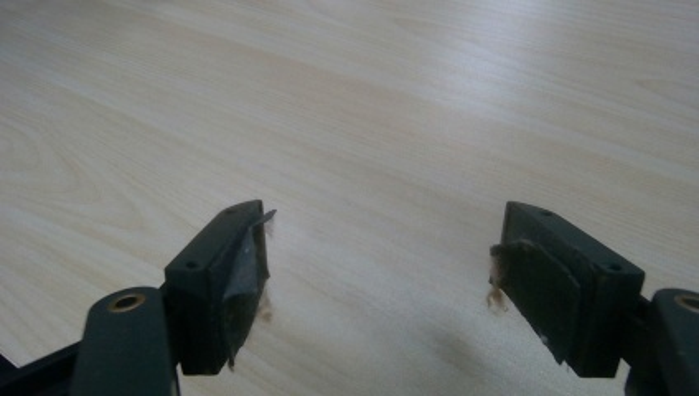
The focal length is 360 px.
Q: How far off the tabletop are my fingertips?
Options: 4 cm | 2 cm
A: 4 cm
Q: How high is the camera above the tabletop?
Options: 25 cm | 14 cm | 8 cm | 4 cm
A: 14 cm
